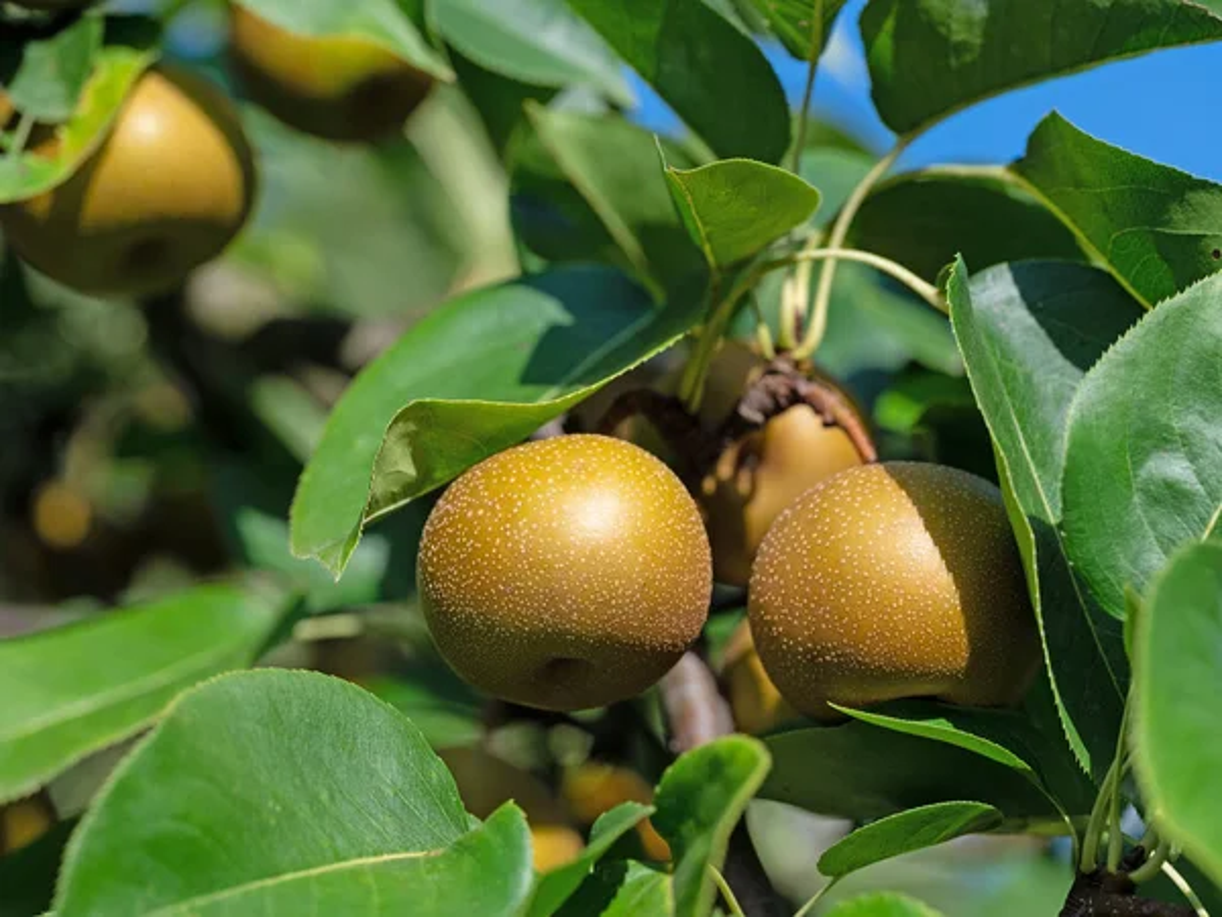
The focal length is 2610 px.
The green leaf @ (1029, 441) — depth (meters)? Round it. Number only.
0.70
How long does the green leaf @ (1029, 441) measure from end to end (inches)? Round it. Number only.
5
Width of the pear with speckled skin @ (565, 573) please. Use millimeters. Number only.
75
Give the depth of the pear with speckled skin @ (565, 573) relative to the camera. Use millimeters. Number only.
661
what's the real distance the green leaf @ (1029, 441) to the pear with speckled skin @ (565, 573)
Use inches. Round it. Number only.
5
